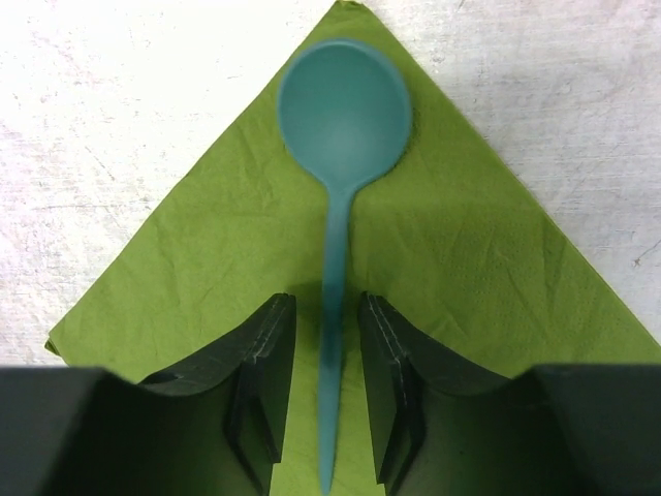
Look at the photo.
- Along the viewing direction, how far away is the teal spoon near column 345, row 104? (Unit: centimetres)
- It's about 12.2 centimetres away.
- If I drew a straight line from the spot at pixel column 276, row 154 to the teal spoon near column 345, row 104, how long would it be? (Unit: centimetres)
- Estimated: 3.3 centimetres.
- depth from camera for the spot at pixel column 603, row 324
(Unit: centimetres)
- 13.7 centimetres from the camera.
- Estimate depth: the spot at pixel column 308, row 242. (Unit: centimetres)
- Estimated at 14.9 centimetres.
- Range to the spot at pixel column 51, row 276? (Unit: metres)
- 0.178 metres.
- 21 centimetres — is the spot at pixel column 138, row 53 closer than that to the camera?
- Yes
